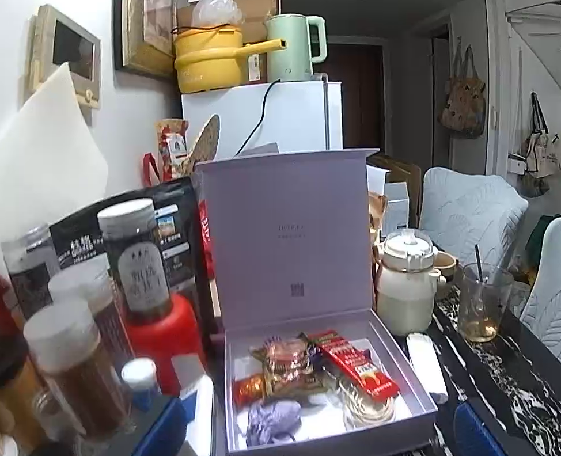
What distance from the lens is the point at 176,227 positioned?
0.456 m

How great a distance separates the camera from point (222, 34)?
96.1 cm

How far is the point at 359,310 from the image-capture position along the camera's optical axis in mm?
502

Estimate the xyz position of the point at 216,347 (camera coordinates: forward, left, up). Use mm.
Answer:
(510, 100, -178)

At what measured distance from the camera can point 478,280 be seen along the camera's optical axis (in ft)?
1.566

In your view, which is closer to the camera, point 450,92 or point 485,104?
point 485,104

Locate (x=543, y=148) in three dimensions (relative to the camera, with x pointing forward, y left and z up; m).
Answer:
(1.699, -1.562, 0.579)

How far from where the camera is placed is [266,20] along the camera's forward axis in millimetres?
1054

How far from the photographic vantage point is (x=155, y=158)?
3.315 ft

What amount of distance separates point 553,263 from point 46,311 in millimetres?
712

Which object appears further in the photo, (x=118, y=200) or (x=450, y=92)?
(x=450, y=92)

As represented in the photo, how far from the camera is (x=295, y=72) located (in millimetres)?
1068

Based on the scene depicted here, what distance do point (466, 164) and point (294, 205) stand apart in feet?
7.187

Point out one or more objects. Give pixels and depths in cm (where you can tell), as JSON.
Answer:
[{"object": "open lilac box", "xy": [395, 353], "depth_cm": 41.1}, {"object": "white jar", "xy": [405, 285], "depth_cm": 48.0}, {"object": "gold snack packet", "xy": [287, 365], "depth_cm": 39.0}, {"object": "glass", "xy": [483, 302]}, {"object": "purple soft hair tie", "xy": [273, 420]}, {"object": "red container", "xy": [160, 331], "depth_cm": 33.5}]

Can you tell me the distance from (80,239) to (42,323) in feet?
0.631

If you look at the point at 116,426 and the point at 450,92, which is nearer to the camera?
the point at 116,426

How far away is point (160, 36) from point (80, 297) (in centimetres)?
97.2

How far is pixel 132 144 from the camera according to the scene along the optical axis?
33.19 inches
